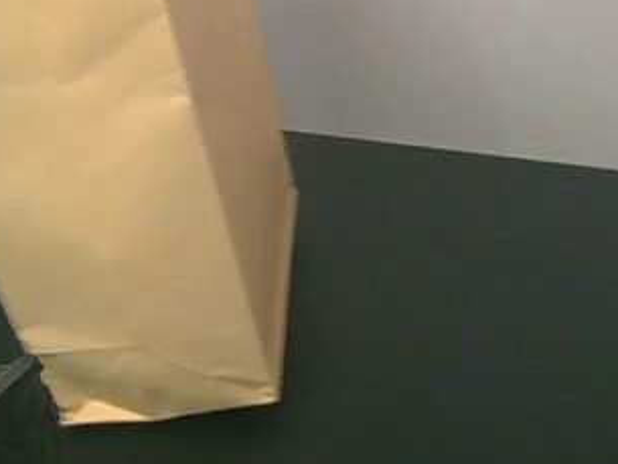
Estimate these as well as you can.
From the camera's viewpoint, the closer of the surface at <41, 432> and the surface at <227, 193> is the surface at <41, 432>.
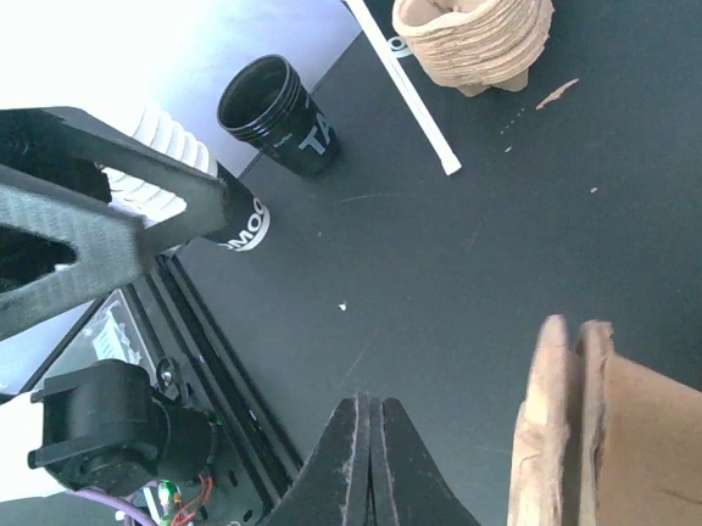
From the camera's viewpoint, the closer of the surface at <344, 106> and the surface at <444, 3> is the surface at <444, 3>.
